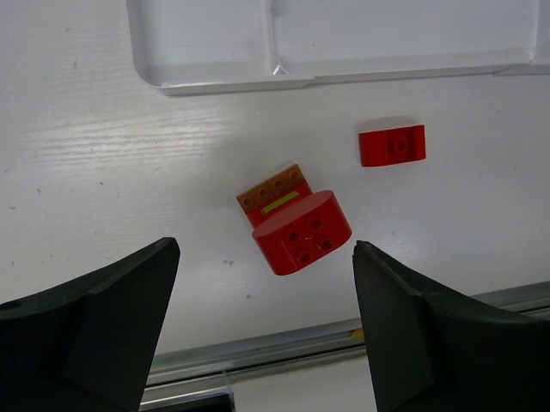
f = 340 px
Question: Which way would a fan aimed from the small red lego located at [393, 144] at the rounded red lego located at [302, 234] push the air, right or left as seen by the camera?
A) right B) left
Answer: B) left

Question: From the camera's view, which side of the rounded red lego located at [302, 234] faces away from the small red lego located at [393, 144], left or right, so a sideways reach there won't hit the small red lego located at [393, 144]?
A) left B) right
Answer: A) left

